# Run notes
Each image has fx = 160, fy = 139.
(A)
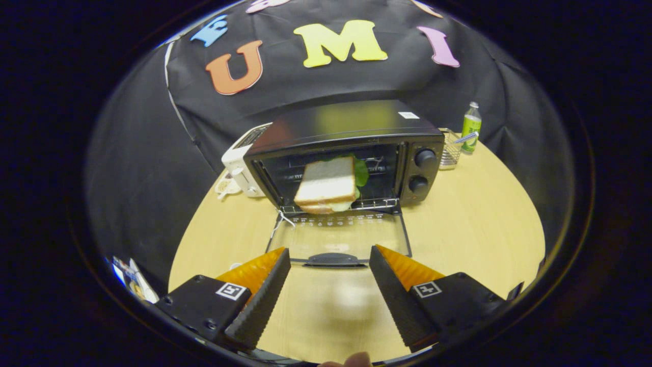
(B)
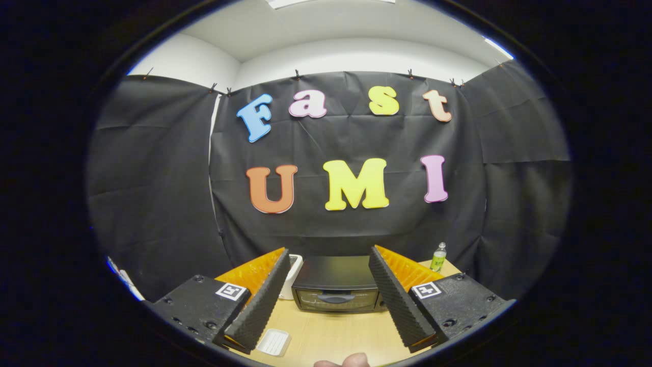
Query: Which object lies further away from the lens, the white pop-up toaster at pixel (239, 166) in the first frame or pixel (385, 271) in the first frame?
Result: Comparing pixel (385, 271) in the first frame and the white pop-up toaster at pixel (239, 166) in the first frame, the more distant object is the white pop-up toaster at pixel (239, 166) in the first frame.
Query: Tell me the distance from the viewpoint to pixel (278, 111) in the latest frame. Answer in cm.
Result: The depth of pixel (278, 111) in the latest frame is 88.5cm.
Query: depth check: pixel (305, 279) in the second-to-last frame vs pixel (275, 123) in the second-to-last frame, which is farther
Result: Between pixel (305, 279) in the second-to-last frame and pixel (275, 123) in the second-to-last frame, the greater distance from the camera belongs to pixel (275, 123) in the second-to-last frame.
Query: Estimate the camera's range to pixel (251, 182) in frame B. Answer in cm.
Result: Measured from the camera, pixel (251, 182) in frame B is 88.2cm away.
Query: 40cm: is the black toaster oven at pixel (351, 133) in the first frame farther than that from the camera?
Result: No
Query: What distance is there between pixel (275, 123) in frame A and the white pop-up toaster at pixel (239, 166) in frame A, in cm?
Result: The 3D distance between pixel (275, 123) in frame A and the white pop-up toaster at pixel (239, 166) in frame A comes to 14.2cm.
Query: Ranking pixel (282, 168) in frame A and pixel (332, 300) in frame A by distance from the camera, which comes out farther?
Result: Between pixel (282, 168) in frame A and pixel (332, 300) in frame A, the greater distance from the camera belongs to pixel (282, 168) in frame A.
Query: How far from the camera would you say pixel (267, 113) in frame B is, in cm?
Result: The depth at pixel (267, 113) in frame B is 88.6cm.
